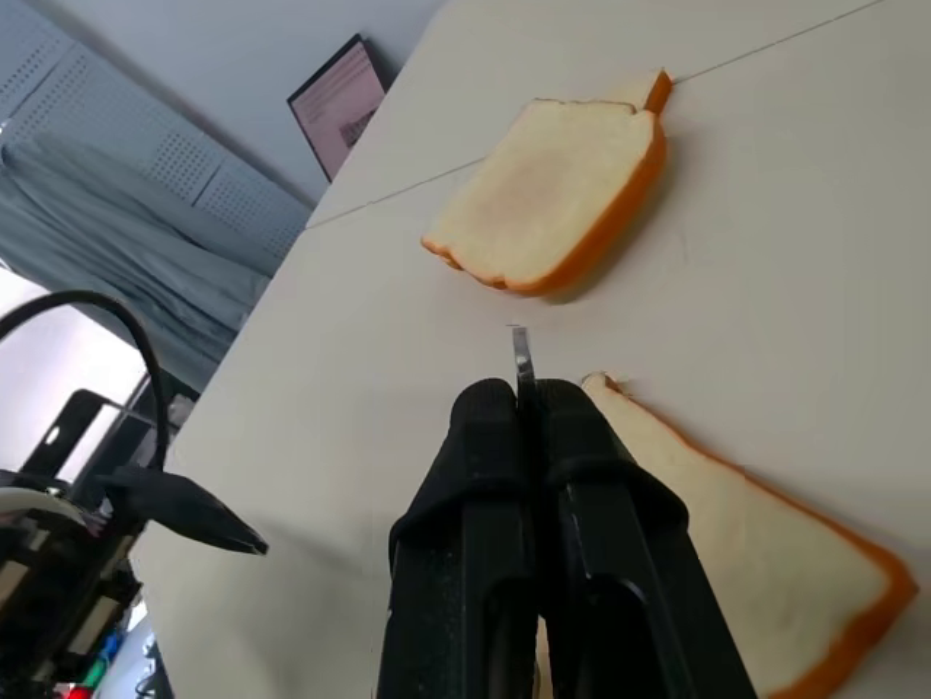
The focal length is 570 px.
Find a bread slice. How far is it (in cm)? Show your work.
Location: (573, 168)
Edge pixels: (483, 282), (624, 105)
Span in the image = sqrt((624 - 483)**2 + (282 - 105)**2) = 226 px
True span ~ 10.3 cm
Distance = focal length * true span / span in the image = 570 * 10.3 / 226 = 26.0 cm
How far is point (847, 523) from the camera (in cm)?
13.3
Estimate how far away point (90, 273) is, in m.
1.159
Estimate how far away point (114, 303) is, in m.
0.247
